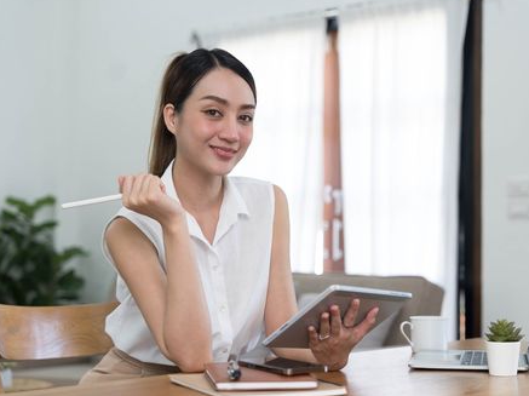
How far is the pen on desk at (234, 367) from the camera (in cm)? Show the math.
Edges: (231, 354), (236, 381)
Physical span: about 4.5 cm
Span in pixels = sqrt((236 - 231)^2 + (381 - 354)^2) = 27 px
Focal length: about 980 px
Depth = focal length * physical span / span in pixels = 980 * 4.5 / 27 = 163.3 cm
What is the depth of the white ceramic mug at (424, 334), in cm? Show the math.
Edges: (399, 331), (447, 331)
Physical span: about 10.4 cm
Span in pixels = 447 - 399 = 48 px
Depth = focal length * physical span / span in pixels = 980 * 10.4 / 48 = 212.3 cm
